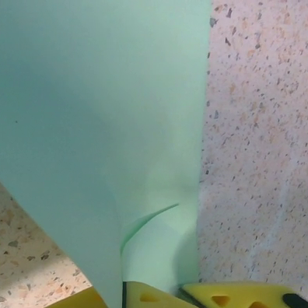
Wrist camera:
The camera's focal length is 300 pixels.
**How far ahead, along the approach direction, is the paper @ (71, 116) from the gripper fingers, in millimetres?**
about 26 millimetres

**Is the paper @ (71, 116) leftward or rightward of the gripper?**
left

